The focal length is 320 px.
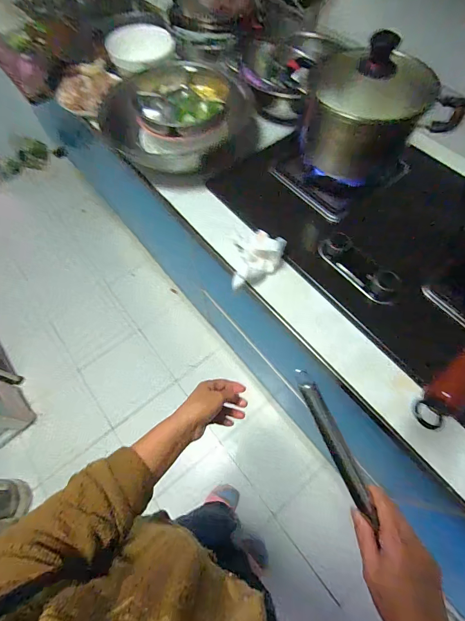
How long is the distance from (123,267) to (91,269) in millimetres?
177

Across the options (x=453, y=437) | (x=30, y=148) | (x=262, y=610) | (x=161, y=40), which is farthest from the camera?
(x=30, y=148)

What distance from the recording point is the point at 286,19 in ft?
2.541

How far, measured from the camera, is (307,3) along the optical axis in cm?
74.7

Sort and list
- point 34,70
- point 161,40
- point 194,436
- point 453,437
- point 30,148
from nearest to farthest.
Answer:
point 194,436 → point 453,437 → point 161,40 → point 34,70 → point 30,148

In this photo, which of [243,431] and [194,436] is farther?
[243,431]

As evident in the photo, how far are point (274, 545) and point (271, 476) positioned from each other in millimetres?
205

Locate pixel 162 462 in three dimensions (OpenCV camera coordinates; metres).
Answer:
(-0.084, 0.184, 0.382)

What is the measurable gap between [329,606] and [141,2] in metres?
2.137

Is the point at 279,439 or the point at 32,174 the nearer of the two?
the point at 279,439

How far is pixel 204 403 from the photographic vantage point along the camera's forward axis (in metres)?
0.434

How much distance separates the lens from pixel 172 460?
0.394 meters

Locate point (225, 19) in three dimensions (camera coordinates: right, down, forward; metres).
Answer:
(-0.018, -0.747, 0.813)

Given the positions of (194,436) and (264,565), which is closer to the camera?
(194,436)

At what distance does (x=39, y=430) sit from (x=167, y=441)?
1181 millimetres

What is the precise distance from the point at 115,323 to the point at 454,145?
1357 millimetres

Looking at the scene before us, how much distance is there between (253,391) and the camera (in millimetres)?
1263

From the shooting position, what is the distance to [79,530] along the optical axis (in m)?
0.296

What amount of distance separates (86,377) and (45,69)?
1.105 m

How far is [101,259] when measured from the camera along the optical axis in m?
1.631

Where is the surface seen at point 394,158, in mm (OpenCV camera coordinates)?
(295, -278, 578)

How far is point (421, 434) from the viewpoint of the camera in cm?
49.6

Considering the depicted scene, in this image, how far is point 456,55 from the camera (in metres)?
0.651
